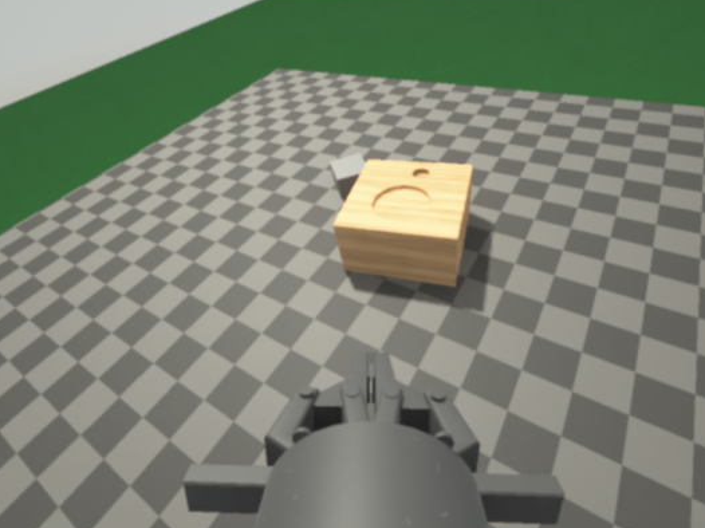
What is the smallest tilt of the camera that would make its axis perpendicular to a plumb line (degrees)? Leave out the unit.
46

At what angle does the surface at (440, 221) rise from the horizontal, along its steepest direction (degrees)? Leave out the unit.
0

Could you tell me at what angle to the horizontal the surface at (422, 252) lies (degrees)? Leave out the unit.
90

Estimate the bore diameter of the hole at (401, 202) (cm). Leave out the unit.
4

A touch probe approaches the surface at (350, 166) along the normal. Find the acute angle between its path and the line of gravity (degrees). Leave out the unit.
0

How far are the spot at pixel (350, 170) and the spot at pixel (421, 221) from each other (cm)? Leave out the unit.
13

